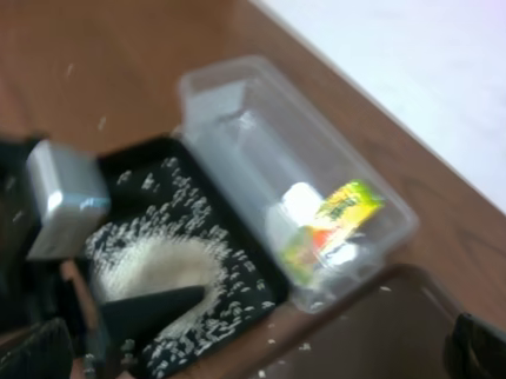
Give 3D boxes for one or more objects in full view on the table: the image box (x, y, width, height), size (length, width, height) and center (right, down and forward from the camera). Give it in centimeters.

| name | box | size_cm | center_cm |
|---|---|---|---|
| clear plastic container | [179, 56, 238, 257] | [32.1, 14.3, 10.2] | [3.4, -1.8, 48.8] |

